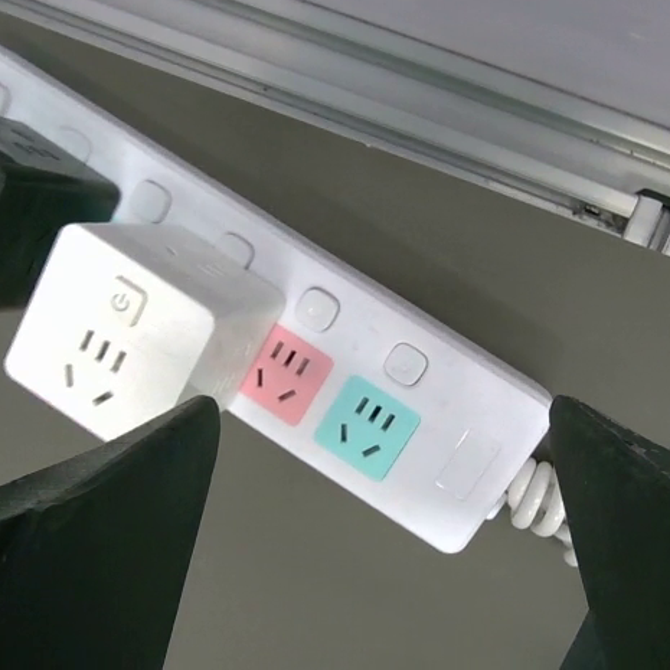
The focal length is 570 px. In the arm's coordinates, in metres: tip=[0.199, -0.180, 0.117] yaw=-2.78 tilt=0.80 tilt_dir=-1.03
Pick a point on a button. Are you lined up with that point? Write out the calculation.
Button: pixel (405, 366)
Going straight down, the gripper lands at: (420, 363)
Gap right in the image ≈ -0.006 m
Gap up in the image ≈ -0.002 m
Image right, in the arm's axes = (cos(yaw), sin(yaw)) = (cos(-2.78), sin(-2.78)) = (-0.935, -0.354)
Image up, in the arm's axes = (-sin(yaw), cos(yaw)) = (0.354, -0.935)
Move = gap right × image right + gap up × image up = -0.006 × (-0.935, -0.354) + (-0.002) × (0.354, -0.935) = (0.005, 0.004) m
Target = tip + move = (0.199, -0.180) + (0.005, 0.004) = (0.204, -0.176) m
Distance to move = √(0.005² + 0.004²) = 0.006 m
Lined up (within 0.02 m)? 0.006 < 0.02, so yes
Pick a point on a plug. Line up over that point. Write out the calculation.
Plug: pixel (143, 320)
Going straight down, the gripper lands at: (420, 363)
Gap right in the image ≈ -0.078 m
Gap up in the image ≈ 0.019 m
Image right, in the arm's axes = (cos(yaw), sin(yaw)) = (cos(-2.78), sin(-2.78)) = (-0.935, -0.354)
Image up, in the arm's axes = (-sin(yaw), cos(yaw)) = (0.354, -0.935)
Move = gap right × image right + gap up × image up = -0.078 × (-0.935, -0.354) + 0.019 × (0.354, -0.935) = (0.080, 0.010) m
Target = tip + move = (0.199, -0.180) + (0.080, 0.010) = (0.279, -0.170) m
Distance to move = √(0.080² + 0.010²) = 0.081 m
Lined up before moving (within 0.02 m)? 0.081 ≥ 0.02, so no
